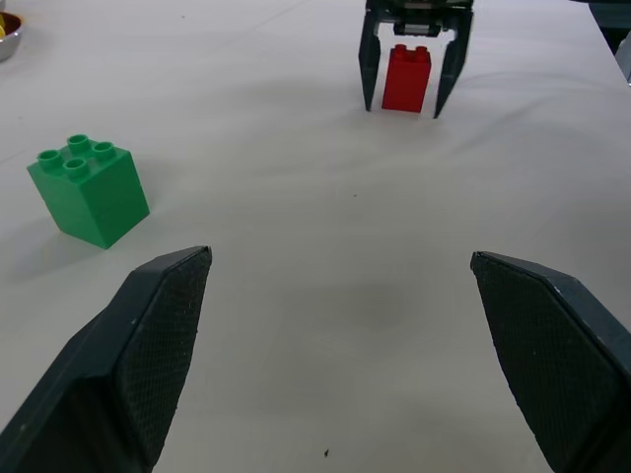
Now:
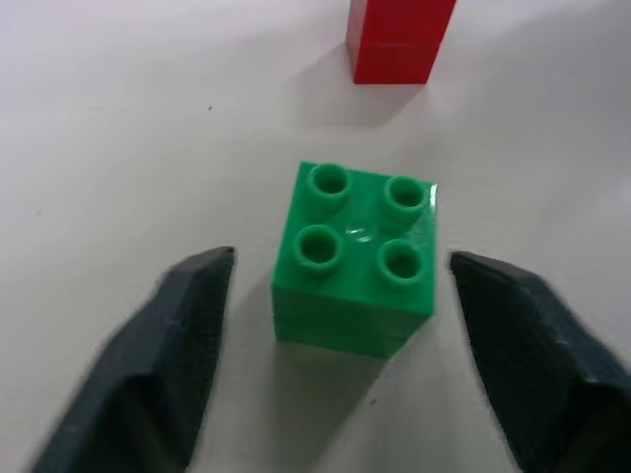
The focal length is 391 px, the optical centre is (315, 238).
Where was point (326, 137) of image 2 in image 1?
[393, 130]
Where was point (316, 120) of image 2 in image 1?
[390, 124]
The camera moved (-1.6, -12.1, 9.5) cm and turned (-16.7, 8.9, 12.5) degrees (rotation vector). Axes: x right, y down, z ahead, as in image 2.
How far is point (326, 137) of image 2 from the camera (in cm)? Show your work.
Same point in image 1: (393, 130)
Lens distortion: small
Corrected for the turn = (393, 130) rotated by (16.7, -8.9, -12.5) degrees = (296, -14)
Disparity in y = -14 - 137 = -151 px
Pixels from centre = -14 - 238 = -252 px
Depth = (focal length * move down - pixels from centre * move ahead) / disparity = (391 * (-12.1) - (-252) * 9.5) / (-151) = (-4731.1 - (-2394)) / (-151) = -2337.1 / (-151) = 15.5 cm
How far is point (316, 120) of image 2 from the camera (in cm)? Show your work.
Same point in image 1: (390, 124)
Lens distortion: small
Corrected for the turn = (390, 124) rotated by (16.7, -8.9, -12.5) degrees = (291, -21)
Disparity in y = -21 - 120 = -141 px
Pixels from centre = -21 - 238 = -259 px
Depth = (focal length * move down - pixels from centre * move ahead) / disparity = (391 * (-12.1) - (-259) * 9.5) / (-141) = (-4731.1 - (-2460.5)) / (-141) = -2270.6 / (-141) = 16.1 cm
